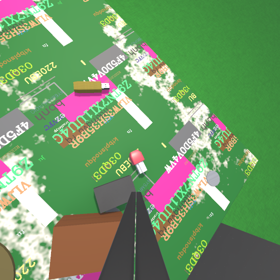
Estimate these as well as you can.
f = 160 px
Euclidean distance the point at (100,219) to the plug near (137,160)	3.4 inches
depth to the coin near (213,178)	10.3 inches
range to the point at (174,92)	11.1 inches
